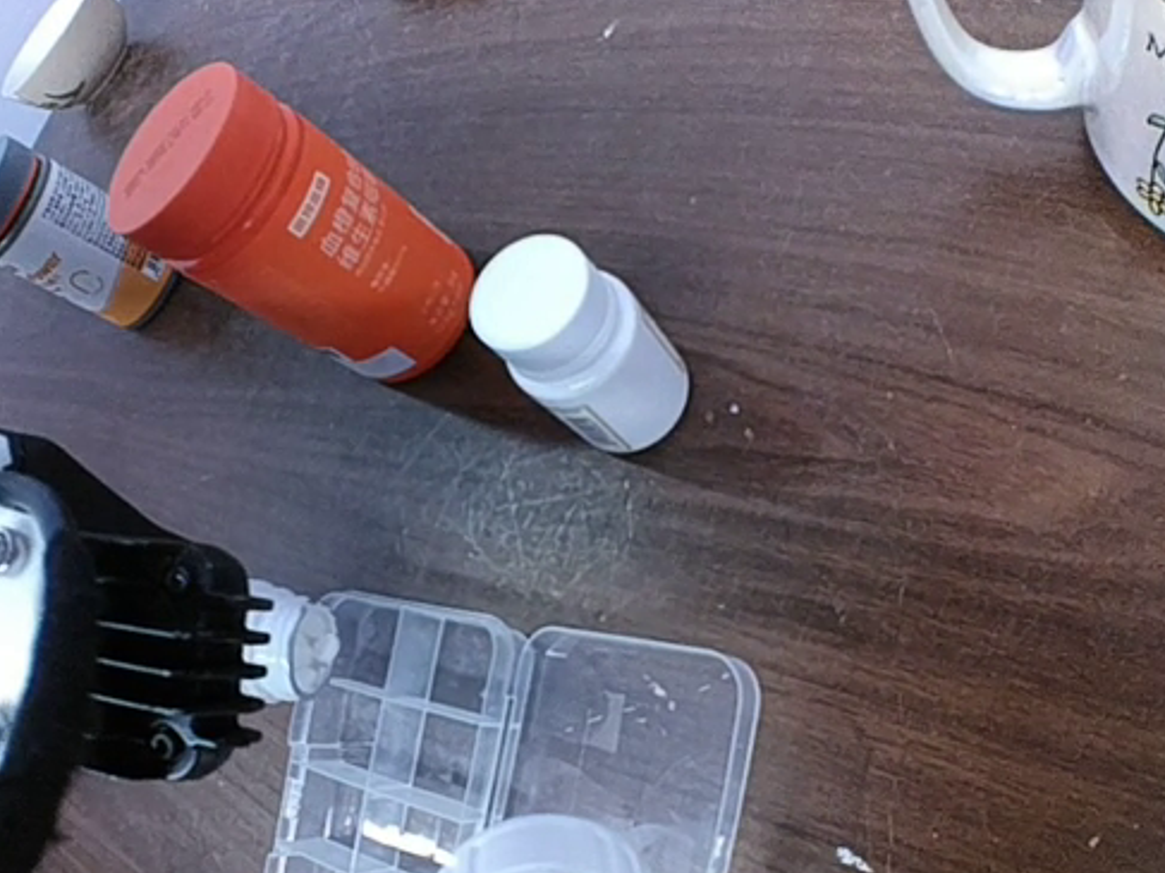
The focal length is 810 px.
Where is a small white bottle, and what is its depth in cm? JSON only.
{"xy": [572, 331], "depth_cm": 16.1}
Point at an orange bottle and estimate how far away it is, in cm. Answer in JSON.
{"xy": [230, 187], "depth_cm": 17.0}
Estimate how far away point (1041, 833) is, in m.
0.141
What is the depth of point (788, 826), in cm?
16.9
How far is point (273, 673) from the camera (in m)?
0.186
